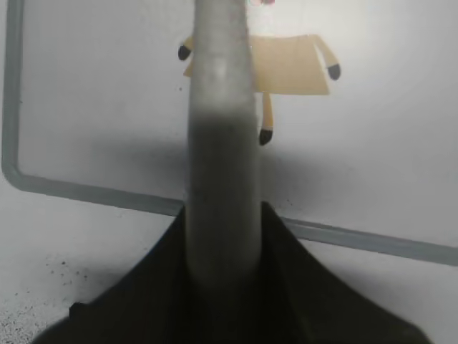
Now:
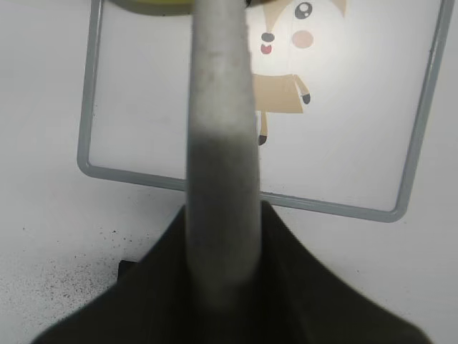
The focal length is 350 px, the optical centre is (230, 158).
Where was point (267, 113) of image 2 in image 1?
[272, 95]
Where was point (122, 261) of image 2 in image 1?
[74, 304]
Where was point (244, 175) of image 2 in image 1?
moved
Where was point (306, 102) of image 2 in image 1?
[334, 78]
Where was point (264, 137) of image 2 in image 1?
[268, 132]
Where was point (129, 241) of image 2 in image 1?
[84, 276]
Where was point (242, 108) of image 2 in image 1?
moved
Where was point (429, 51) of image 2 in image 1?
out of view
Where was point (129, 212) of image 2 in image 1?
[81, 238]
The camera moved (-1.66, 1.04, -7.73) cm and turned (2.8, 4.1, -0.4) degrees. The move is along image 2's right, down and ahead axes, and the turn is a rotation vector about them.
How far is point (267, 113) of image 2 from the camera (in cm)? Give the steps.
Match in image 1: (272, 95)
Lens distortion: small
With the camera's turn undone = (272, 95) rotated by (-2.8, -4.1, 0.4) degrees = (247, 113)
Shift in x = 247 − 267 = -20 px
Pixels from centre = 247 − 230 = 17 px
Depth = (focal length × move right − pixels from centre × move ahead) ÷ shift = (350 × (-1.66) − 17 × (-7.73)) ÷ (-20) = (-581 − (-131.41)) ÷ (-20) = -449.59 ÷ (-20) = 22.5 cm
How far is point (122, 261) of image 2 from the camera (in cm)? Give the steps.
Match in image 1: (74, 304)
Lens distortion: small
With the camera's turn undone = (74, 304) rotated by (-2.8, -4.1, 0.4) degrees = (38, 329)
Shift in x = 38 − 122 = -84 px
Pixels from centre = 38 − 230 = -192 px
Depth = (focal length × move right − pixels from centre × move ahead) ÷ shift = (350 × (-1.66) − (-192) × (-7.73)) ÷ (-84) = (-581 − 1484.16) ÷ (-84) = -2065.16 ÷ (-84) = 24.6 cm
